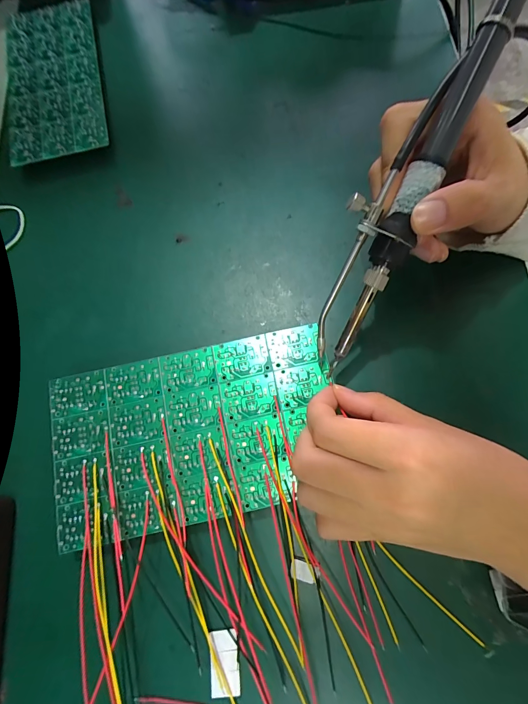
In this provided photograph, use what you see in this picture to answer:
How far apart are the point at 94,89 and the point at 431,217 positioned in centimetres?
30.0

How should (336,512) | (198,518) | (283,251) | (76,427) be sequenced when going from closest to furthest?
(336,512) < (198,518) < (76,427) < (283,251)

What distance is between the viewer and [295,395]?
0.197 metres

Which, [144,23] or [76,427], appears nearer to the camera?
[76,427]

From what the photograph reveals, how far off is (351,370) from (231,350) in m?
0.080

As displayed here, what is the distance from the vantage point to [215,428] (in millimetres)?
196

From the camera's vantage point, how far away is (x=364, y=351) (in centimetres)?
21.4

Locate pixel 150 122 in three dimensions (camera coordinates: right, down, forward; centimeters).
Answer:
(-9.5, -19.3, 29.7)

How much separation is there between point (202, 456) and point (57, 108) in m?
0.305

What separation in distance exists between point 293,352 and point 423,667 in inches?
7.28

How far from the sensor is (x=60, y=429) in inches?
8.02

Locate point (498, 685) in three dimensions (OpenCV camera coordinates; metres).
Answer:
(0.122, 0.173, 0.150)

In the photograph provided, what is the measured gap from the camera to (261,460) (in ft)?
0.612

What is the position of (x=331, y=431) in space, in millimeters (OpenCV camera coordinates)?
(32, 38, 149)

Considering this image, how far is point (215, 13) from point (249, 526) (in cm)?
43.8

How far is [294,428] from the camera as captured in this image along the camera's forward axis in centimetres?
19.1

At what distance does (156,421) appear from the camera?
0.200 meters

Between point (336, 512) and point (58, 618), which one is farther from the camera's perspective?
point (58, 618)

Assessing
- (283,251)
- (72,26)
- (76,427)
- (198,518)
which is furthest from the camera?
(72,26)

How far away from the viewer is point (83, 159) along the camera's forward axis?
0.901 feet

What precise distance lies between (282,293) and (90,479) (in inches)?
6.65

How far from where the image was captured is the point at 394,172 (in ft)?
0.516

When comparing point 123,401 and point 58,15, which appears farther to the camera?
point 58,15
